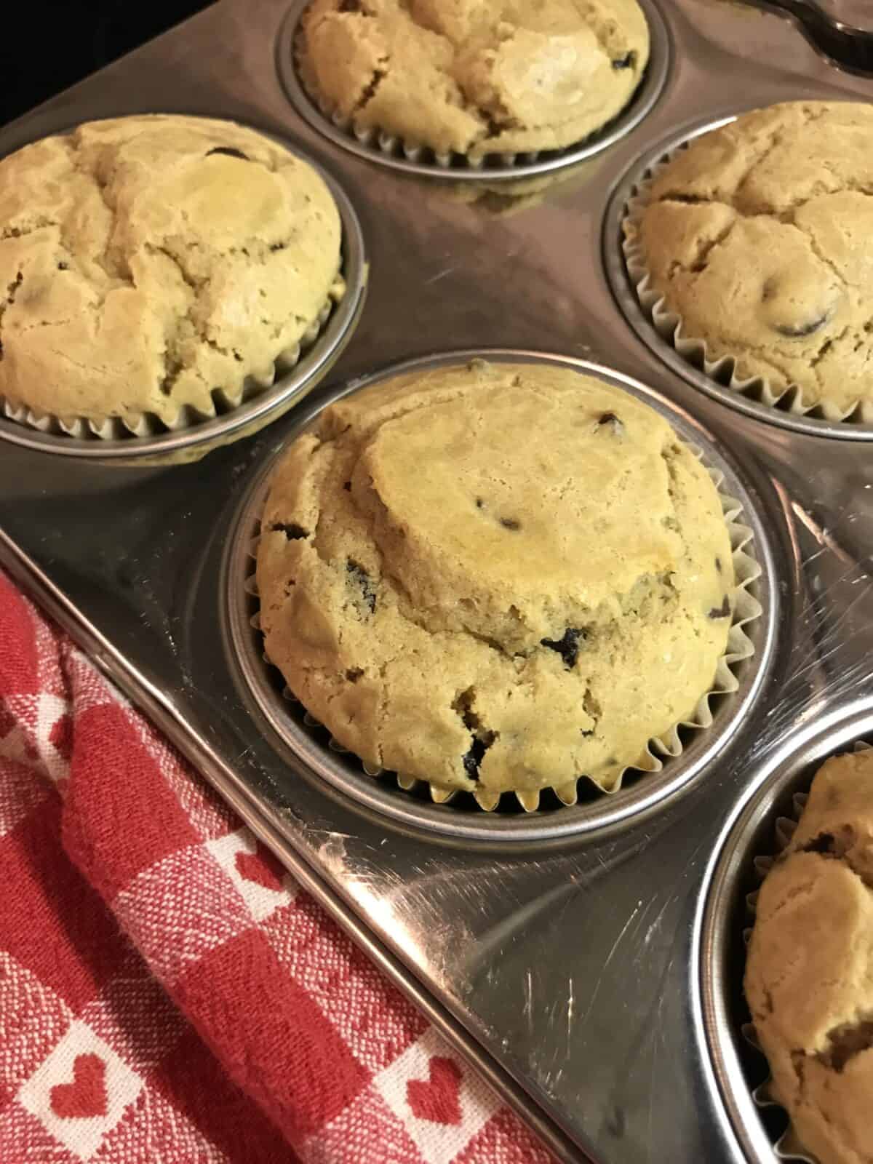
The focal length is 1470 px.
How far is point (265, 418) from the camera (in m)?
0.216
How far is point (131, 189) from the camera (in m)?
0.216
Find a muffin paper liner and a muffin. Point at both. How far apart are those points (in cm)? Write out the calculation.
Muffin paper liner: at (657, 745), depth ≈ 18.9 cm
Muffin: at (495, 577), depth ≈ 17.8 cm
Difference across the image ≈ 3.0 cm
Depth difference = 18.9 - 17.8 = 1.1 cm
Total distance = √(difference across the image² + depth difference²) = √(3.0² + 1.1²) = 3.2 cm
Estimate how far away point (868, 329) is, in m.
0.213
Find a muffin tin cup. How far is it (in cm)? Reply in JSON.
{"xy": [567, 801], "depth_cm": 18.6}
